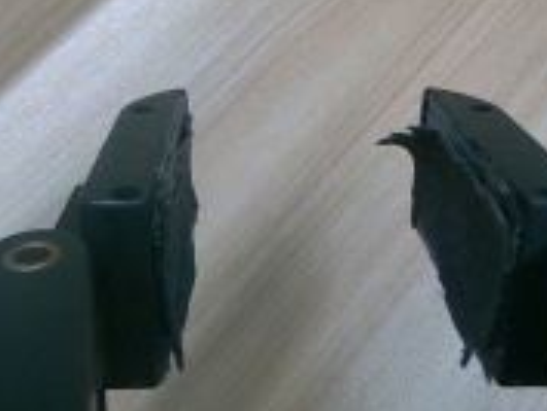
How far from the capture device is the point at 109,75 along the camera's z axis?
5.61 inches

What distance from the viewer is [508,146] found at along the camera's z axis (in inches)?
3.35

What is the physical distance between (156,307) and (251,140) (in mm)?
68

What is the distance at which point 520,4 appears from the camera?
159 mm

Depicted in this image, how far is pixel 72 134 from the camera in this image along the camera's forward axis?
0.14 m

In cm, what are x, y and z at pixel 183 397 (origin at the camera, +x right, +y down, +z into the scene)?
(-1.7, 3.6, 12.8)

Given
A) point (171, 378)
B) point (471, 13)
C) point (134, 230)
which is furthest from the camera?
point (471, 13)

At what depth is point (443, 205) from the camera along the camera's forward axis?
94 millimetres

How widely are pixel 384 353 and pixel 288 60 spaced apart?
0.215 ft

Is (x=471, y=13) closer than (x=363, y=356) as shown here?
No

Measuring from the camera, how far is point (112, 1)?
147mm

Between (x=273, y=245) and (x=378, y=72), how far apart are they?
0.05 metres

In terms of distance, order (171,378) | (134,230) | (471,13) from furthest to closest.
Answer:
(471,13) → (171,378) → (134,230)

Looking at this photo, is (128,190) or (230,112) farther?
(230,112)

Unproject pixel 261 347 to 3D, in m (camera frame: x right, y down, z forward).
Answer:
(-0.003, 0.027, 0.132)

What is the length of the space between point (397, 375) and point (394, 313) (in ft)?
0.04

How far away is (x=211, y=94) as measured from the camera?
14.4 cm

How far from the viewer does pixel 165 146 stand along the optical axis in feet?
0.29

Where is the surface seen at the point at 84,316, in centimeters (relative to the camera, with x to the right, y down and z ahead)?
(-1.8, 1.0, 6.4)

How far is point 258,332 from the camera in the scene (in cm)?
13.2

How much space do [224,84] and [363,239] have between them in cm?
4.5

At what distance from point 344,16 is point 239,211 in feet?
0.17
